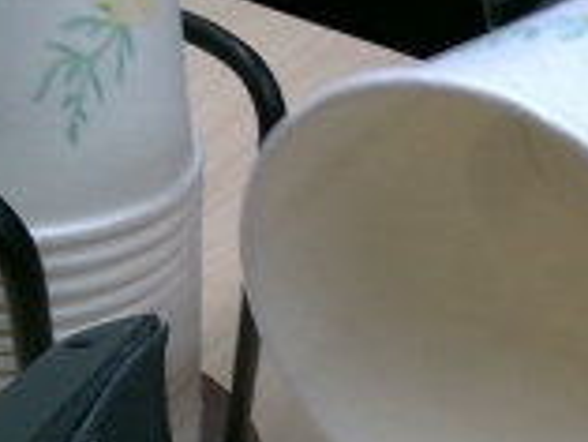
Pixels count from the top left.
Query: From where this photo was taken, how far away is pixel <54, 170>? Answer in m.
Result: about 0.143 metres
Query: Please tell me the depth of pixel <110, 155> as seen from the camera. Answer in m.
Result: about 0.147 metres
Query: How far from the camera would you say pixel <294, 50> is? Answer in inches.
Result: about 21.8 inches
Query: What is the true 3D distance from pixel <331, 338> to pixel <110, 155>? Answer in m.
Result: about 0.053 metres
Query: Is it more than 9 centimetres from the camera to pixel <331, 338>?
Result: yes
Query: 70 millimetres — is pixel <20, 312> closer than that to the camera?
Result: no
